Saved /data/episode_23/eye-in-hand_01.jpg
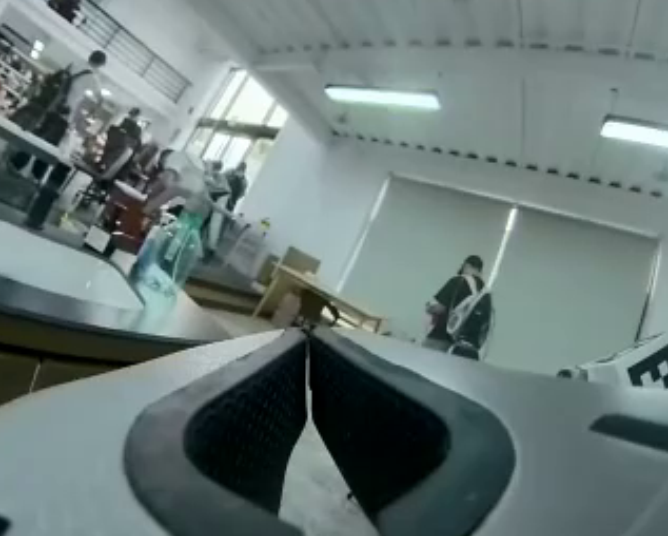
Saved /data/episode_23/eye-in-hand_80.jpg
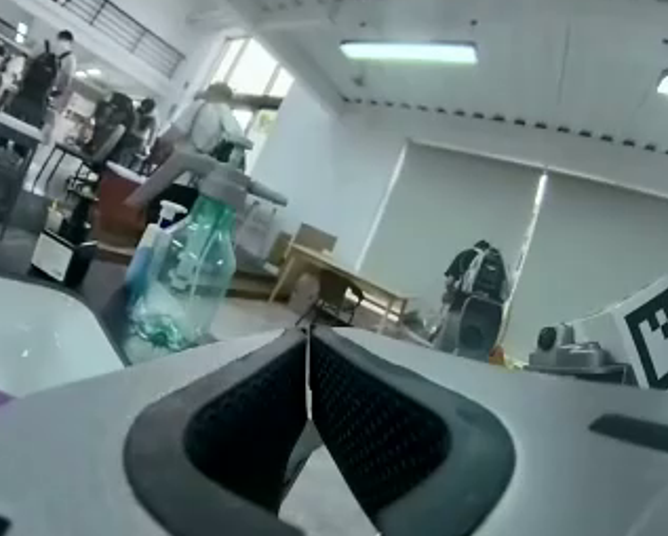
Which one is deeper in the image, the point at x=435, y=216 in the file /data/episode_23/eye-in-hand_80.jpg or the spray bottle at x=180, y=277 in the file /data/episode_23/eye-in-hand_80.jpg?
The point at x=435, y=216 in the file /data/episode_23/eye-in-hand_80.jpg
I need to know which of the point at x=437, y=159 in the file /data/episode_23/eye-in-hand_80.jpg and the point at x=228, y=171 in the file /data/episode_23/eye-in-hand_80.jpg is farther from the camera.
The point at x=437, y=159 in the file /data/episode_23/eye-in-hand_80.jpg
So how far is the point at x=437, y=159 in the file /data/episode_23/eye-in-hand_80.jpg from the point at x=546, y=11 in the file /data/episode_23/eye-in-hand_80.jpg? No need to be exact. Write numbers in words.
Two hundred forty-three centimetres
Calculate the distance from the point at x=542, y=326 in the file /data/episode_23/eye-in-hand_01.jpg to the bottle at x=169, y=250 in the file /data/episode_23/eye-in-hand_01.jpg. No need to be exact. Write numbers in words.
Three hundred ninety centimetres
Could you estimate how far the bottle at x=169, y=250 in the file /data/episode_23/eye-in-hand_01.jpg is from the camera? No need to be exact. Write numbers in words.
Seventy-four centimetres
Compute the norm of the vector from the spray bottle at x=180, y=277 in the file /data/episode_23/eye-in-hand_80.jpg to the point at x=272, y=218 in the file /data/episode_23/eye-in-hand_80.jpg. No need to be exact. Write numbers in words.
Four hundred one centimetres
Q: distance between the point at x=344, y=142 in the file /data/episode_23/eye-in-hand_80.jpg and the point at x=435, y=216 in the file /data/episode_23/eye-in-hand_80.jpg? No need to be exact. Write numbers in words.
One hundred sixty-three centimetres
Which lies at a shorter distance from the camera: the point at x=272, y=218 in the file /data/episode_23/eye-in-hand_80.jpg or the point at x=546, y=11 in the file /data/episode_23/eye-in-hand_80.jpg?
The point at x=546, y=11 in the file /data/episode_23/eye-in-hand_80.jpg
